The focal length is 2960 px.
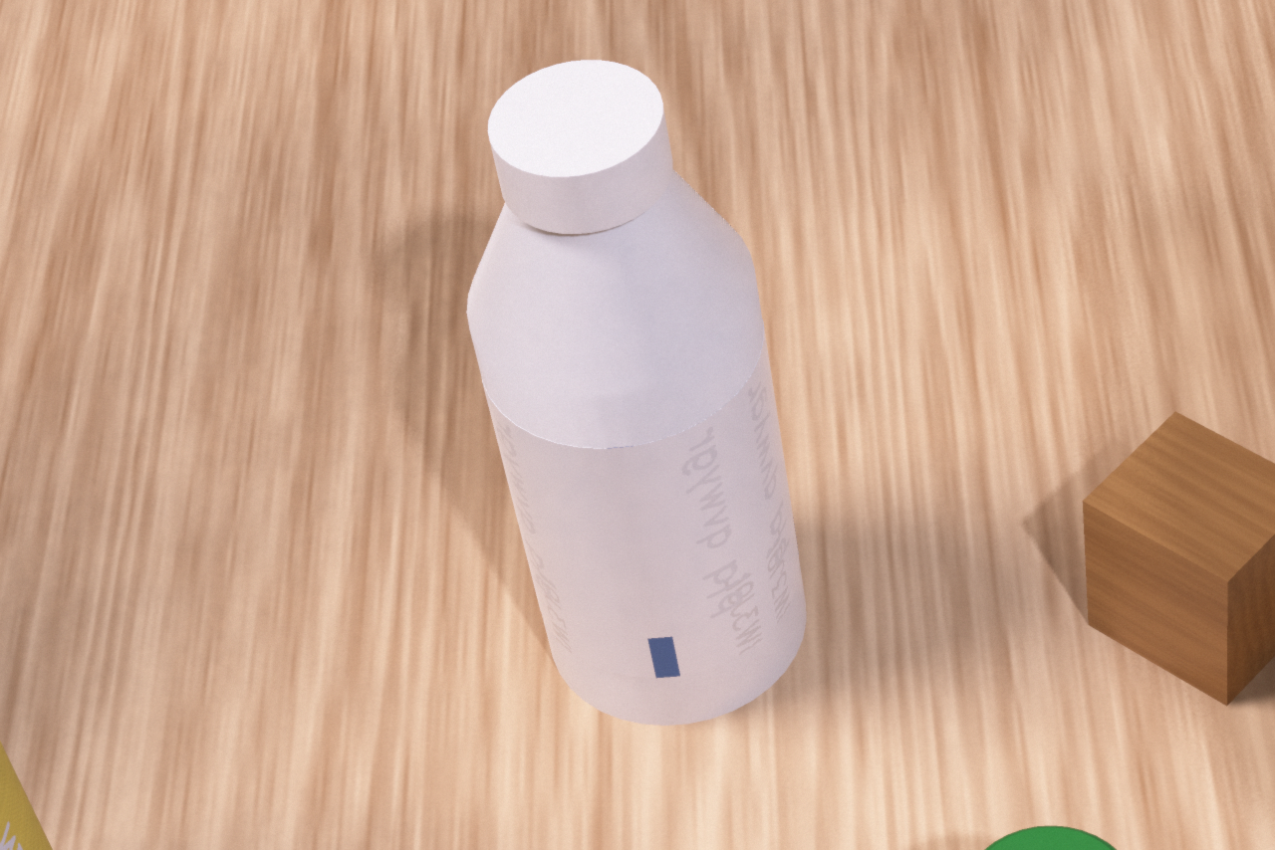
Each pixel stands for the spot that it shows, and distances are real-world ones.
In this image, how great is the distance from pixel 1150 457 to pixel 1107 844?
0.100 m

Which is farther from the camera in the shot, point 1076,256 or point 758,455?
point 1076,256

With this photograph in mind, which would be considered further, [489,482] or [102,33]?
[102,33]

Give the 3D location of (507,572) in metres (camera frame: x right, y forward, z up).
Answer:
(-0.027, 0.613, -0.031)

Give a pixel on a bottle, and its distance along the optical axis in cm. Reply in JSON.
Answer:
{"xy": [634, 406], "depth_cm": 51.5}

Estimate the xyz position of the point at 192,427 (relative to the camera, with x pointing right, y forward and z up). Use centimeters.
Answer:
(-9.8, 65.5, -0.1)

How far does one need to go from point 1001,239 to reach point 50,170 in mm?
234

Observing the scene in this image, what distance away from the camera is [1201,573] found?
0.542 meters

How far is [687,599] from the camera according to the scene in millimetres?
553

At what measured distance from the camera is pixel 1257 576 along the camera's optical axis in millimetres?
547

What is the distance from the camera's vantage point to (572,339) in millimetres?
510

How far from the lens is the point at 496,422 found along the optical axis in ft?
1.769

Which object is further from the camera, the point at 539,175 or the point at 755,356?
the point at 755,356

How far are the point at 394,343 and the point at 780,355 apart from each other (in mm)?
88

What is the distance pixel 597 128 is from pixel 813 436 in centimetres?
14.6

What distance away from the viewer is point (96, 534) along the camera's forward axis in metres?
0.637

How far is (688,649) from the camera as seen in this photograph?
1.848ft

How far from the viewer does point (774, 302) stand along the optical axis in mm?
657
